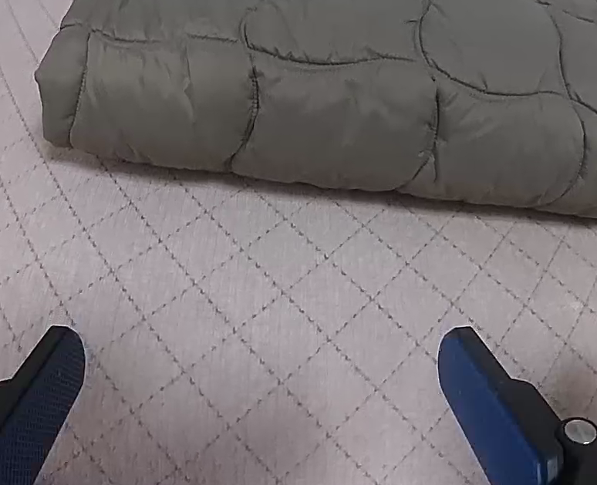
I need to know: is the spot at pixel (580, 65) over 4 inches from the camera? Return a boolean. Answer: true
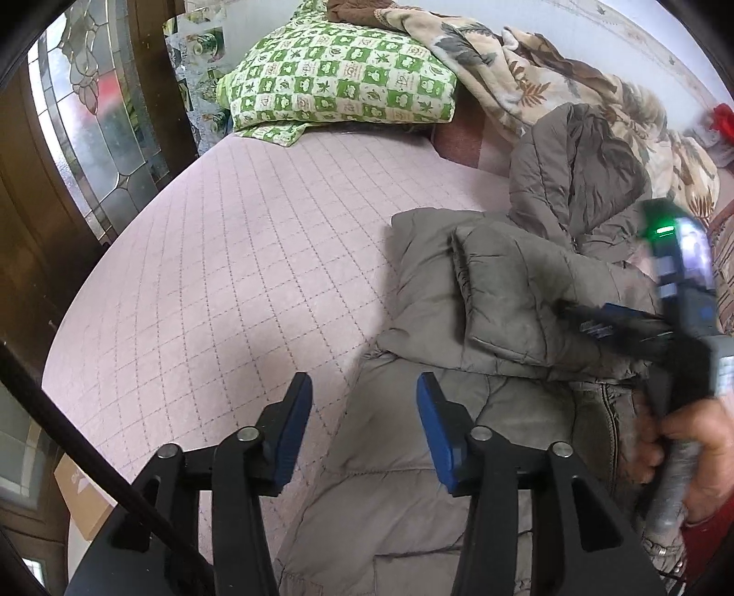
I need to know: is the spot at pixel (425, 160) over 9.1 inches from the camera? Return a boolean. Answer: true
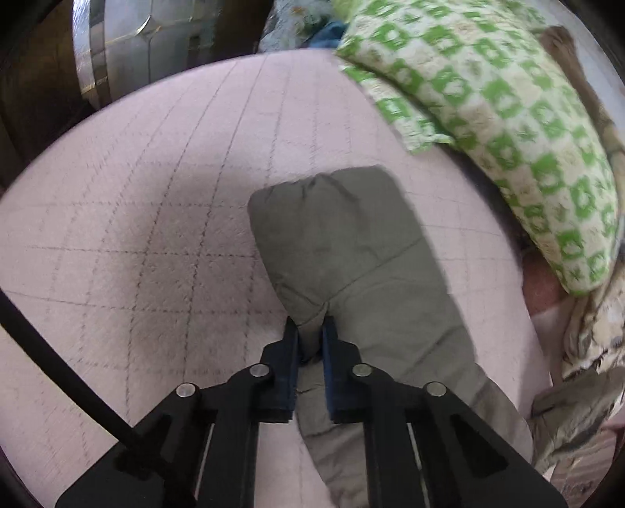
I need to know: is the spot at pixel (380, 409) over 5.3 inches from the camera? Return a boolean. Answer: false
